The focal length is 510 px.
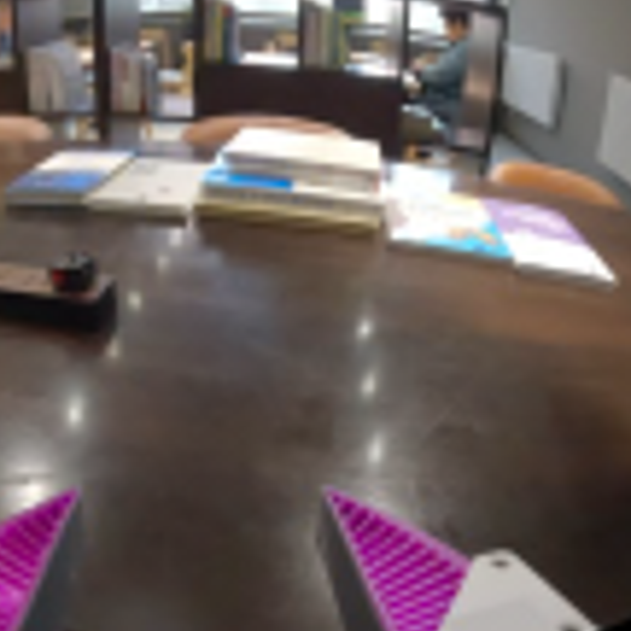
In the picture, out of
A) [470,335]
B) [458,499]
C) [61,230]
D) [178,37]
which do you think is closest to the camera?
[458,499]

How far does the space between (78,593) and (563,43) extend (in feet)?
18.06

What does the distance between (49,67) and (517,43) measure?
5344mm

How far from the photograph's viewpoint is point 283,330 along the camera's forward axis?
0.52 m

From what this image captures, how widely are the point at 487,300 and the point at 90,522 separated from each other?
1.678 ft

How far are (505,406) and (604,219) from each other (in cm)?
78.6

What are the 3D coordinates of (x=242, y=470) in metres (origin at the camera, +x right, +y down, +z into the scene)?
(-0.050, 0.114, 0.364)

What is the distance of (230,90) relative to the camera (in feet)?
5.74

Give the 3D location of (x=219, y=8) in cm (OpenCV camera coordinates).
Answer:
(-30.2, -114.2, 163.9)

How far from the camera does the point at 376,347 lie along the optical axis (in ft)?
1.69

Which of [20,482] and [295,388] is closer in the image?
[20,482]

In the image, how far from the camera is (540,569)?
1.029 ft

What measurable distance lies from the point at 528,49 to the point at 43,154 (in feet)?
18.27

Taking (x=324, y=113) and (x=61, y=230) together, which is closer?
(x=61, y=230)

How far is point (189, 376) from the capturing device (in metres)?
0.44

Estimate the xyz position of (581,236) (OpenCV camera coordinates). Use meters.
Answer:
(0.525, -0.141, 0.880)

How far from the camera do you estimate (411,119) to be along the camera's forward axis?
1933mm

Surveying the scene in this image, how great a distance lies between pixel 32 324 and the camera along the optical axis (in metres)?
0.47

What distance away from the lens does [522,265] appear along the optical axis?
0.71 metres

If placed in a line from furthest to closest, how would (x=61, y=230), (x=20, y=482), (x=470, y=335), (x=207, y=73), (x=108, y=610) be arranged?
(x=207, y=73), (x=61, y=230), (x=470, y=335), (x=20, y=482), (x=108, y=610)

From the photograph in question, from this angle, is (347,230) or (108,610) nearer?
(108,610)

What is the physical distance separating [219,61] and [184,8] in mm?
4147

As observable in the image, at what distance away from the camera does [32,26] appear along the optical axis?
1.72 metres
